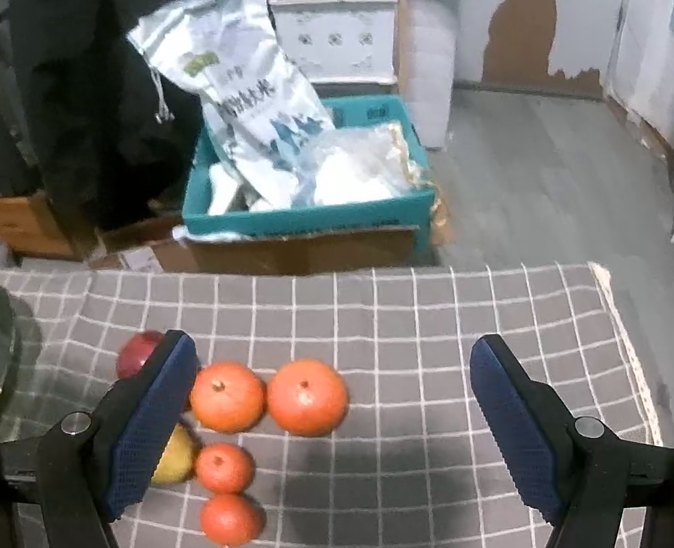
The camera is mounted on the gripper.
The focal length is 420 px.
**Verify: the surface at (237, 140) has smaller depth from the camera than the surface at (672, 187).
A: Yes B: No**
A: Yes

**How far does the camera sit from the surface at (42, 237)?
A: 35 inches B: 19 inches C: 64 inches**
A: 35 inches

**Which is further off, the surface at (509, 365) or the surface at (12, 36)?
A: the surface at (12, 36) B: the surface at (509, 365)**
A: the surface at (12, 36)

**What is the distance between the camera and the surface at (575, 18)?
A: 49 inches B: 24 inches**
A: 49 inches

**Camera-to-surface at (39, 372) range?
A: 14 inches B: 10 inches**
A: 14 inches

